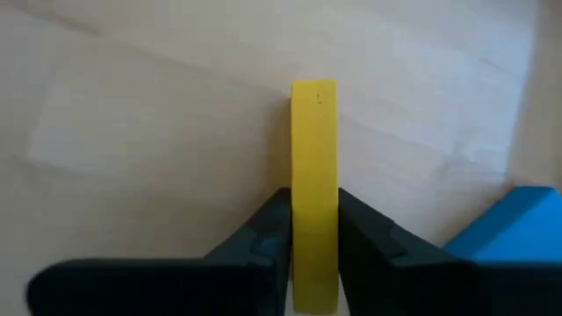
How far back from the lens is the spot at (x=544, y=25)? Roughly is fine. 5in.
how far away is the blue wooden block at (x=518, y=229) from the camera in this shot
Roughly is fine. 4in.
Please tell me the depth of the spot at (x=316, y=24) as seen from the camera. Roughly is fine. 4in.
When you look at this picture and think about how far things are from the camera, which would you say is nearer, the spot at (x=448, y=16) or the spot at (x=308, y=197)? The spot at (x=308, y=197).
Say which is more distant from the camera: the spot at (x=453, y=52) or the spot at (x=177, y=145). The spot at (x=453, y=52).
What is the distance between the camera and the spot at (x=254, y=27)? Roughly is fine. 4in.
